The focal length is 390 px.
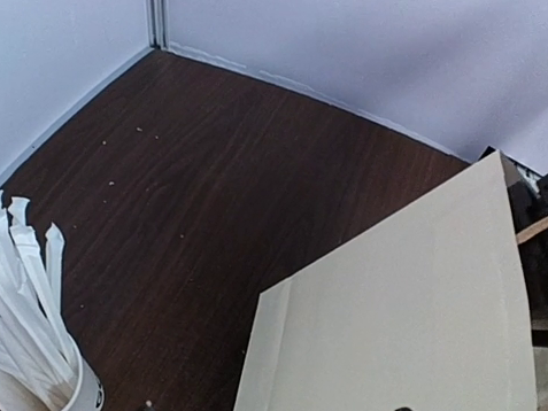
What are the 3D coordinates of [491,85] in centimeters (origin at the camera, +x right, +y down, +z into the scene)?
(36.7, -20.8, 56.7)

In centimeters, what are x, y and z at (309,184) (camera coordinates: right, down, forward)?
(5.0, -3.0, 54.3)

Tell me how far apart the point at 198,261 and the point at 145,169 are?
168mm

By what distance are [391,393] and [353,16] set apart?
58.8cm

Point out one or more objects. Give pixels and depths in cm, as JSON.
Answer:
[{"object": "dark wood table", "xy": [214, 171], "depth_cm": 53.7}]

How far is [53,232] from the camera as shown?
0.204 metres

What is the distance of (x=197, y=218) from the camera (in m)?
0.485

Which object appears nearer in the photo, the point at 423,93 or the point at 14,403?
the point at 14,403

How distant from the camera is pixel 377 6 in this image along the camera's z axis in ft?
1.830

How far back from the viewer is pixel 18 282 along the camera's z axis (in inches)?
7.79

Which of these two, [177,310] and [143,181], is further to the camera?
[143,181]

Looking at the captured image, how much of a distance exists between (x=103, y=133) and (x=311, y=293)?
43.9 cm

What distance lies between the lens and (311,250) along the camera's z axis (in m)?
0.478

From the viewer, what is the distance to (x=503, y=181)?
6.73 inches

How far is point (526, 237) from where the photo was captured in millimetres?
155

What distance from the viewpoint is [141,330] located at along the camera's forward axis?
38.9 centimetres

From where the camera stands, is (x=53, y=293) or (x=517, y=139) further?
(x=517, y=139)

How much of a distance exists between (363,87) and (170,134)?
0.355m
